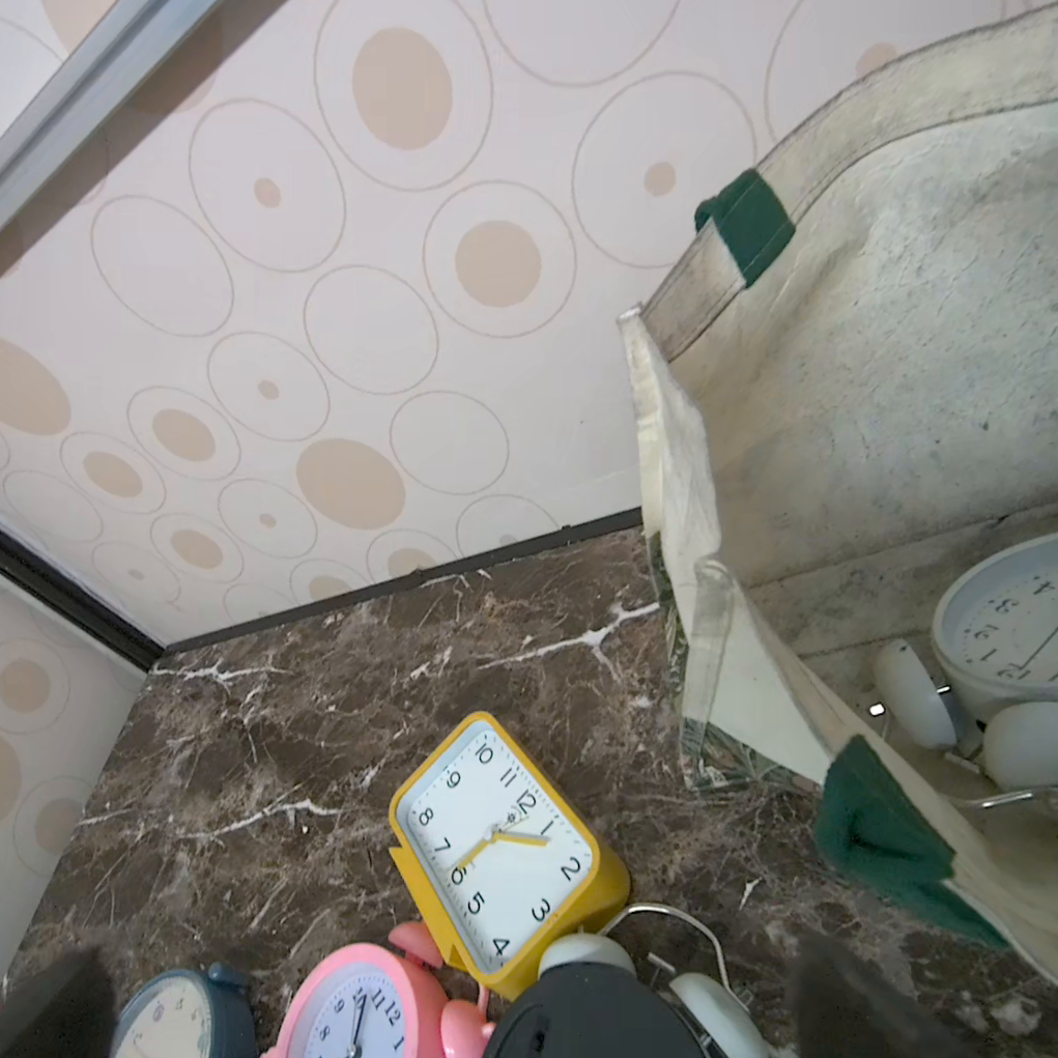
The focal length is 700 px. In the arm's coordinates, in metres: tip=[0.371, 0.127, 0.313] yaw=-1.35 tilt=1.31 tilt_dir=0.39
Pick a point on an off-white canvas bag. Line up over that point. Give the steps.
Off-white canvas bag: pixel (1017, 323)
Where the gripper would land: below the image
Offset right in the image ~ 0.207 m
Offset up in the image ~ 0.302 m
Image right, in the arm's axes = (cos(yaw), sin(yaw)) = (cos(-1.35), sin(-1.35)) = (0.219, -0.976)
Image up, in the arm's axes = (-sin(yaw), cos(yaw)) = (0.976, 0.219)
Move = offset right * image right + offset up * image up = 0.207 * (0.219, -0.976) + 0.302 * (0.976, 0.219) = (0.340, -0.136) m
Target = tip + move = (0.371, 0.127) + (0.340, -0.136) = (0.711, -0.009) m
Length of the move = sqrt(0.340**2 + (-0.136)**2) = 0.366 m
Lined up to begin with (within 0.02 m)? 0.366 >= 0.02, so no
